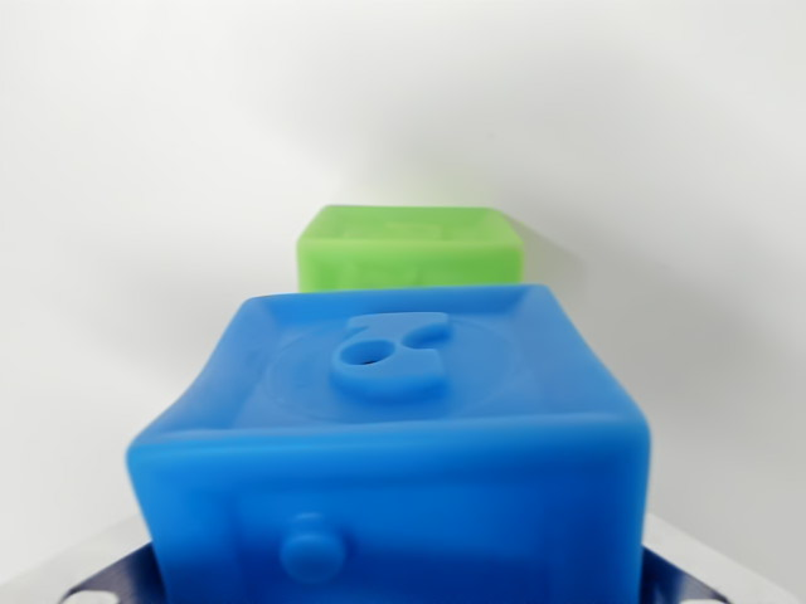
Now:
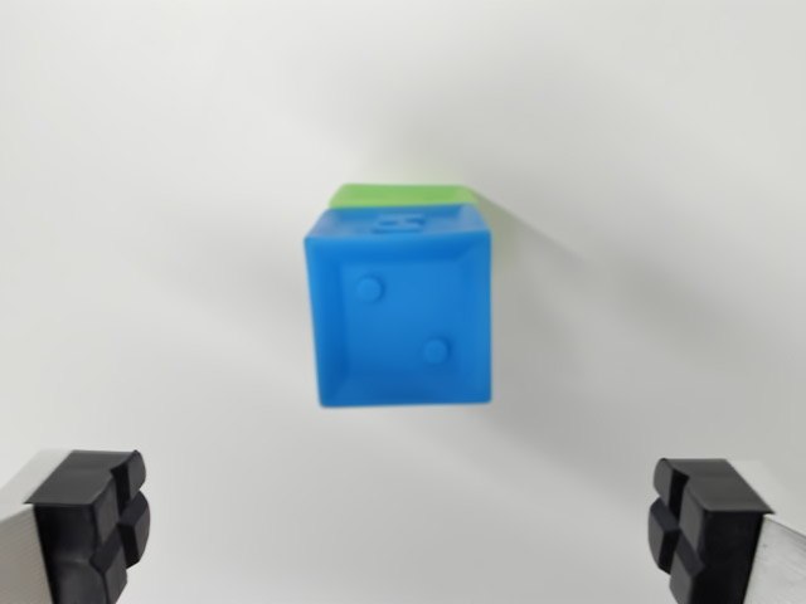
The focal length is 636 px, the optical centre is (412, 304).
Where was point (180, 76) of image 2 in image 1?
[93, 53]
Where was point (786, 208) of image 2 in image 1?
out of view
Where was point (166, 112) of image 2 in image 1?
[75, 104]
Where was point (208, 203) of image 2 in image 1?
[138, 230]
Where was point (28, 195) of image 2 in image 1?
out of view
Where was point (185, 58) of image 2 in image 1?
[100, 28]
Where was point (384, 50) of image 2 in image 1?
[382, 16]
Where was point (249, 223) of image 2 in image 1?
[196, 258]
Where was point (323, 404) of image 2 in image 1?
out of view
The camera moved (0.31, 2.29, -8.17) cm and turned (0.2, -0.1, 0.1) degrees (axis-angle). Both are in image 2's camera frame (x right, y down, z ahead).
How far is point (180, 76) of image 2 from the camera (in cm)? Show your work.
Same point in image 1: (93, 53)
Lens distortion: small
Corrected for the turn = (93, 53) rotated by (-0.2, 0.1, -0.1) degrees = (94, 56)
Parallax in x = 94 - 180 = -86 px
Pixels from centre = 94 - 412 = -318 px
Depth = (focal length · move right - pixels from centre · move ahead) / parallax = (636 · 0.31 - (-318) · (-8.17)) / (-86) = (197.16 - 2598.06) / (-86) = -2400.9 / (-86) = 27.9 cm
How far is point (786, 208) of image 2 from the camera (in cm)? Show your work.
Same point in image 1: out of view, so can't triangulate
Depth by eye ≈ 29.4 cm
